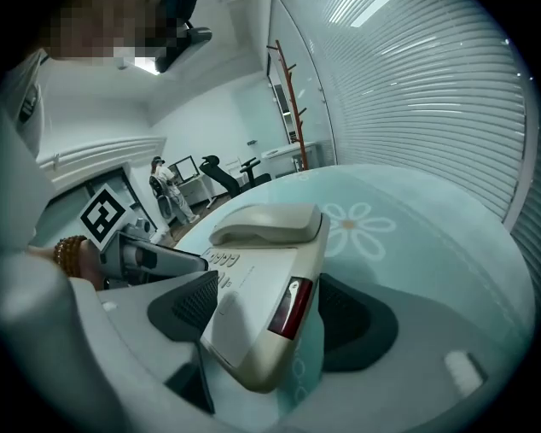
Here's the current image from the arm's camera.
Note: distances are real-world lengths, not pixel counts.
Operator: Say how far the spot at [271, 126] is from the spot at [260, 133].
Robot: About 28cm, straight-line.
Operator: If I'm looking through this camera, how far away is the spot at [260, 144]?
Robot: 258cm, roughly.
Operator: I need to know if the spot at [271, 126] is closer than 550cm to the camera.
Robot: Yep
